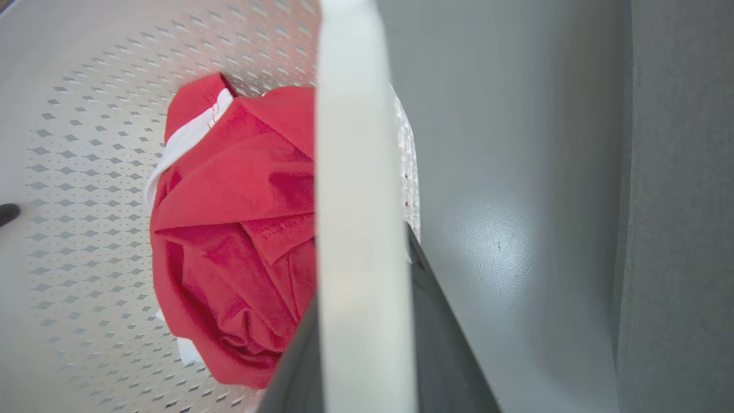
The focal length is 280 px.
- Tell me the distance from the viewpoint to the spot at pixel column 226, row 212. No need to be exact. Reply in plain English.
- Looks like 0.13 metres.
